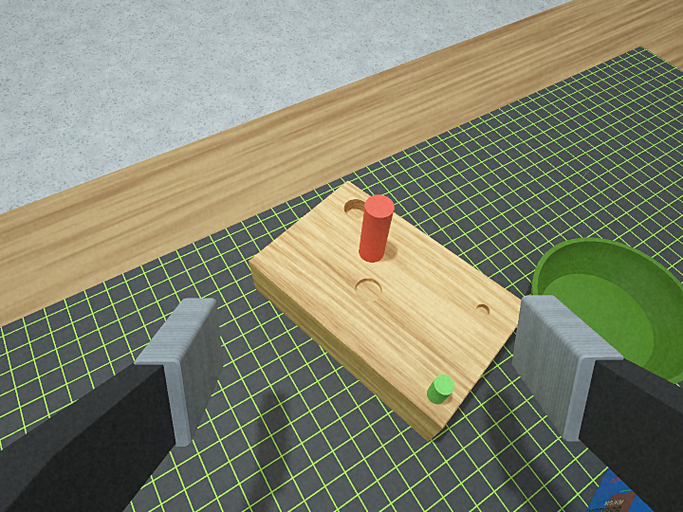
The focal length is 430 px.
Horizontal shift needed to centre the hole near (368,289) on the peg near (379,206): 22 mm
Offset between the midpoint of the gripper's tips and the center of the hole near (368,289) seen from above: 47 mm
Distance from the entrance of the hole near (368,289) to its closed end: 3 mm
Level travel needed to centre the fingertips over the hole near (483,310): 71 mm
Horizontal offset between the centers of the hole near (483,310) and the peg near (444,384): 47 mm
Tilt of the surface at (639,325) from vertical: 90 deg
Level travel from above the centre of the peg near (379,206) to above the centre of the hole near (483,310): 60 mm
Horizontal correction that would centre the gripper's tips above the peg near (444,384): 34 mm
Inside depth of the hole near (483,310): 3 mm
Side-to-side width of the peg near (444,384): 8 mm
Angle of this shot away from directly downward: 33 deg
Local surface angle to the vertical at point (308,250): 90 deg
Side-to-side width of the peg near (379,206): 13 mm
